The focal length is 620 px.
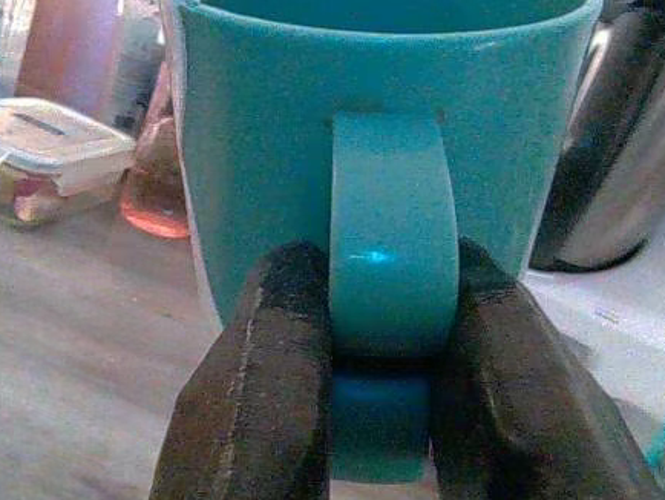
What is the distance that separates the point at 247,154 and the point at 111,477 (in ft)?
0.708

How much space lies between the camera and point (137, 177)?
20.69 inches

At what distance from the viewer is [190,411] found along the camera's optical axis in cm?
6.3

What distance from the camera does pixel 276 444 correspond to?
0.191 feet

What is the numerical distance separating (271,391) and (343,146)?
37mm

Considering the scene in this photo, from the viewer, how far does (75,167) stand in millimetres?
444

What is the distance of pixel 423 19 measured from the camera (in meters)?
0.161

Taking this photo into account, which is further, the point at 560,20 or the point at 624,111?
the point at 624,111

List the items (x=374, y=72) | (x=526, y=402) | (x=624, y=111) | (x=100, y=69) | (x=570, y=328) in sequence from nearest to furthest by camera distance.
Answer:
(x=526, y=402) < (x=374, y=72) < (x=624, y=111) < (x=570, y=328) < (x=100, y=69)

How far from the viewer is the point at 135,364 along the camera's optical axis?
348mm

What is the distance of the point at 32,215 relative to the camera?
437 mm

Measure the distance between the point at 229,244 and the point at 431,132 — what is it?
5.0 centimetres

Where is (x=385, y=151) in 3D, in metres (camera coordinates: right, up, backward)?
(0.007, 0.013, -0.084)

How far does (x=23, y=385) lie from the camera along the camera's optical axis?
0.297 metres

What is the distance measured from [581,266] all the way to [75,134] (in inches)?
15.39

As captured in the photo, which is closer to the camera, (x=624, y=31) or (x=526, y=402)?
(x=526, y=402)

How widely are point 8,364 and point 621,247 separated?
380mm

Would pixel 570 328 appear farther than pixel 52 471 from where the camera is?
Yes

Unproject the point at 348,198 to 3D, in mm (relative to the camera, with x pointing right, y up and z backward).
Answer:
(2, 6, -77)

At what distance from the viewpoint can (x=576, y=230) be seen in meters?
0.396

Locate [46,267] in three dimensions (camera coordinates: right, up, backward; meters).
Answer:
(-0.189, -0.012, -0.404)

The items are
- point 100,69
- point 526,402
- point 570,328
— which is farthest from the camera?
point 100,69

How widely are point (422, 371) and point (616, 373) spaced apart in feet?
1.169
